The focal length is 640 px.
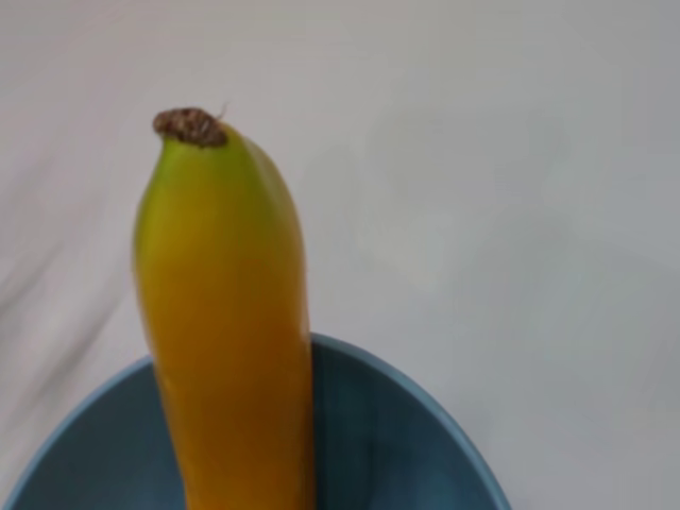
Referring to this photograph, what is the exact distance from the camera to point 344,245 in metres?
0.335

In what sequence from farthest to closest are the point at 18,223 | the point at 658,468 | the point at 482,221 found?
the point at 18,223 > the point at 482,221 > the point at 658,468

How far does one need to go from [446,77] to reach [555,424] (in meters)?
0.210

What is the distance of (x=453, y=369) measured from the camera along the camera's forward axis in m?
0.285

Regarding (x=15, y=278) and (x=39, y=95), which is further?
(x=39, y=95)

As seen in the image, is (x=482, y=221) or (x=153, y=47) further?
(x=153, y=47)

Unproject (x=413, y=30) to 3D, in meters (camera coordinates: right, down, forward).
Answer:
(0.042, -0.143, 0.408)

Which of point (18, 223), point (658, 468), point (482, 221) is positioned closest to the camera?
point (658, 468)

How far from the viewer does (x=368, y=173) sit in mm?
356

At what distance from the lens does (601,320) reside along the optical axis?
278 millimetres

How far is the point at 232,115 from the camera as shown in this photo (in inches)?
16.27

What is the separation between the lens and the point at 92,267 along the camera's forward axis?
1.198 ft

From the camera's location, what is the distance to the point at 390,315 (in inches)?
12.11

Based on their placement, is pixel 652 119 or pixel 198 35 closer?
pixel 652 119

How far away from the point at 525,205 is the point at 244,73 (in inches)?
8.53

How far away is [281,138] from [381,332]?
0.487ft

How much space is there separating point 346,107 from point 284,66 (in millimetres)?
66

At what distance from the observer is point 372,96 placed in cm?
38.7

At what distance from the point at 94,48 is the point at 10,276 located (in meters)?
0.205

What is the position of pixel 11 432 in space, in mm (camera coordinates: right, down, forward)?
(-163, 86, 316)

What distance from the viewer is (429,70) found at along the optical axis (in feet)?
1.261

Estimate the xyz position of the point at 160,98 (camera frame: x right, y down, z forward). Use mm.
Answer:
(-126, -107, 439)

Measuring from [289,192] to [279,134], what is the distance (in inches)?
1.98
